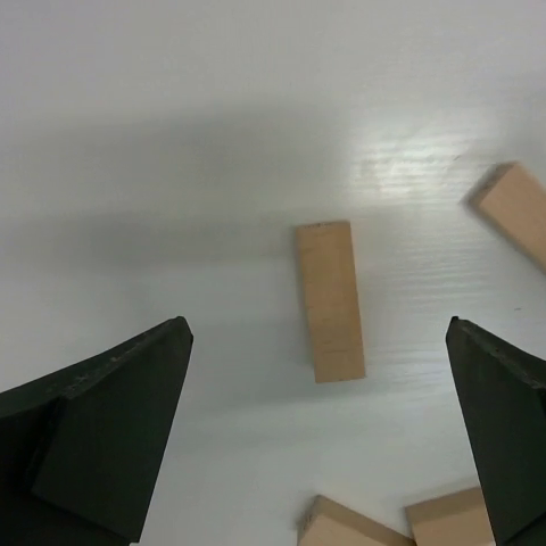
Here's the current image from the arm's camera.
(1) Distance, please: fingertips to the wood block at (512,199). (in centimetres)
Solution: Around 11.0 cm
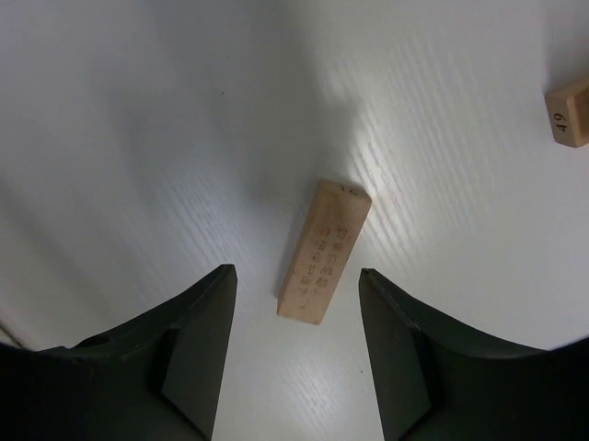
(2) Distance, please: fingertips to the wood block at (340,207). (in centimetres)
Solution: Around 4.1 cm
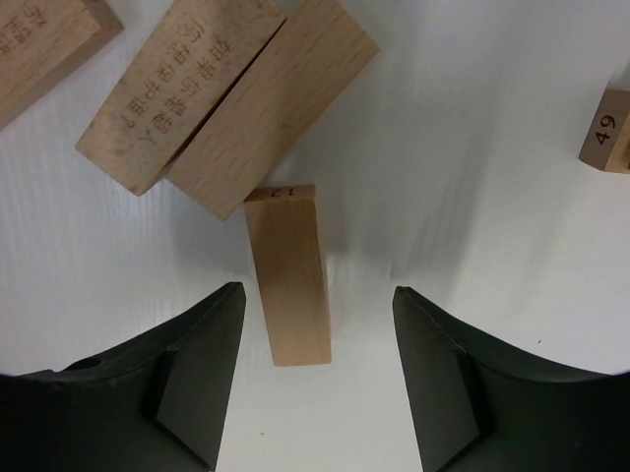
(3) Distance, please: fingertips to the wood block at (281,213). (in centimetres)
Solution: Around 3.8 cm
